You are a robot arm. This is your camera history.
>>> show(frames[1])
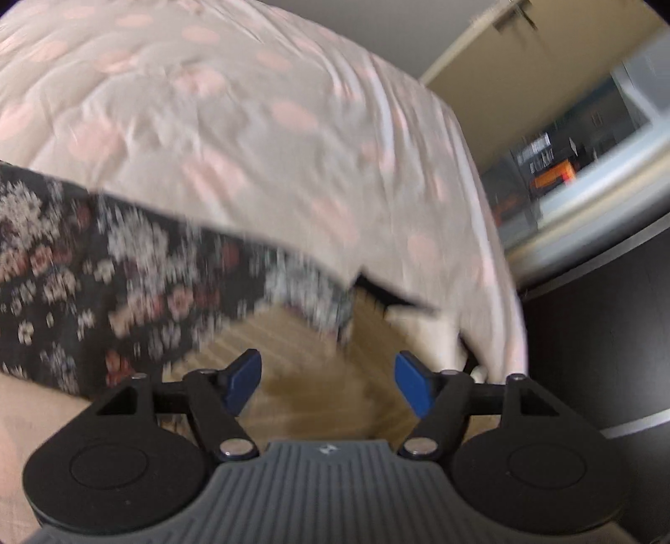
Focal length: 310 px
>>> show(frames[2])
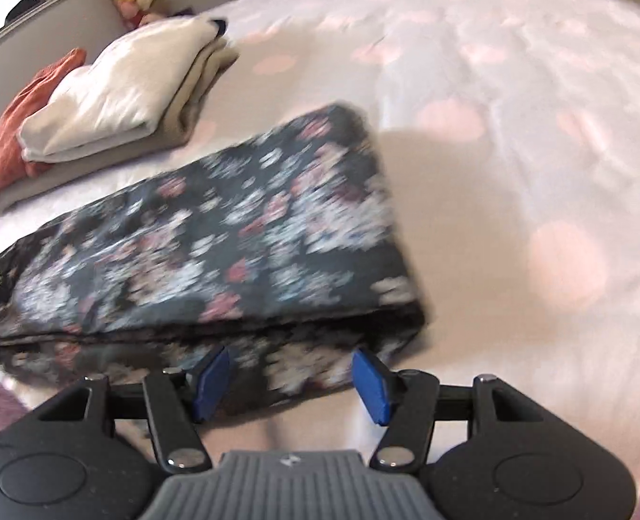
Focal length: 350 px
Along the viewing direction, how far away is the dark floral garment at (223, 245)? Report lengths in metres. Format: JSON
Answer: {"estimate_m": 0.244}
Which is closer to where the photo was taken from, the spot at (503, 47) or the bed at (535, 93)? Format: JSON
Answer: {"estimate": "bed at (535, 93)"}
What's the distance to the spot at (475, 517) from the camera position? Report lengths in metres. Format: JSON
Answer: {"estimate_m": 0.040}
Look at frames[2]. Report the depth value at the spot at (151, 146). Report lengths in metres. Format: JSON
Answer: {"estimate_m": 0.382}
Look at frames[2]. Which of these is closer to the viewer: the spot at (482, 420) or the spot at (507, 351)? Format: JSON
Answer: {"estimate": "spot at (482, 420)"}
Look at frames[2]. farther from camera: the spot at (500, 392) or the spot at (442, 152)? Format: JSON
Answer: {"estimate": "spot at (442, 152)"}
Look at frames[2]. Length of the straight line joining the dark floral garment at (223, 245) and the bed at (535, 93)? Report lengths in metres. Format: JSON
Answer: {"estimate_m": 0.364}
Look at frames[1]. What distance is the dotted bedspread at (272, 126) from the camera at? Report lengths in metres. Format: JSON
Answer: {"estimate_m": 0.371}
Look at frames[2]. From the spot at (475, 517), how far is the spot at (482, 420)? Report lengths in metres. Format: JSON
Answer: {"estimate_m": 0.030}
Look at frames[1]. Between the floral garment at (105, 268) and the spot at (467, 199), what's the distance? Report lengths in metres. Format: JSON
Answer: {"estimate_m": 0.605}
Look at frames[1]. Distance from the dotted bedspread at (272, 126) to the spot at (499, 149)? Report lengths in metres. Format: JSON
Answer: {"estimate_m": 1.772}
